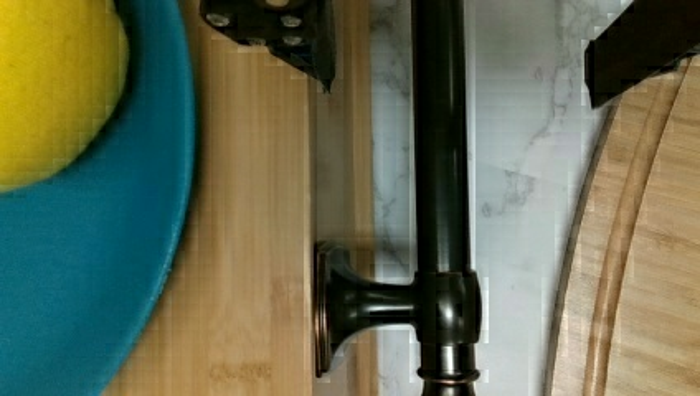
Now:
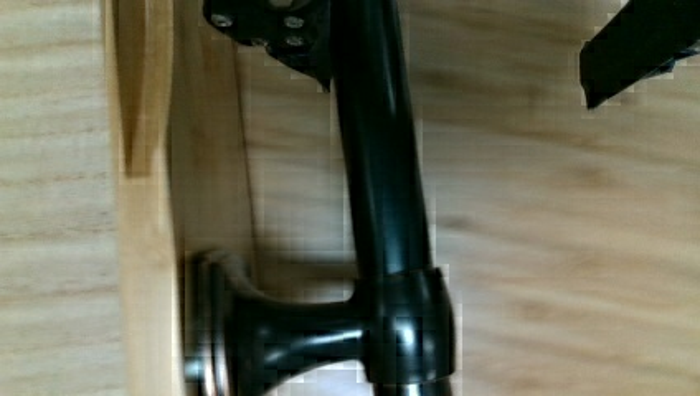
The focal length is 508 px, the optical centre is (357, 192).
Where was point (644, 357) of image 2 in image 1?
out of view
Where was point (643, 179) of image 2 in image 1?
out of view
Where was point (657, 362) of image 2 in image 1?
out of view
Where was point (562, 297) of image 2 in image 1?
out of view
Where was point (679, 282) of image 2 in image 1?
out of view
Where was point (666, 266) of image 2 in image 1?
out of view
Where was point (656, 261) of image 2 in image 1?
out of view
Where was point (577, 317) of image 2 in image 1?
out of view
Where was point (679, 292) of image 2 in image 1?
out of view
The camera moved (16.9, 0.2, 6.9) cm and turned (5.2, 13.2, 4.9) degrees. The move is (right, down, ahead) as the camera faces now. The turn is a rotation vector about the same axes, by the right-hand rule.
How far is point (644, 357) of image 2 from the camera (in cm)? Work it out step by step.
Match in image 1: out of view, so can't triangulate
Estimated depth ≈ 21.0 cm
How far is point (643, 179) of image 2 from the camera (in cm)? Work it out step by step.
Match in image 1: out of view, so can't triangulate
Estimated depth ≈ 21.9 cm
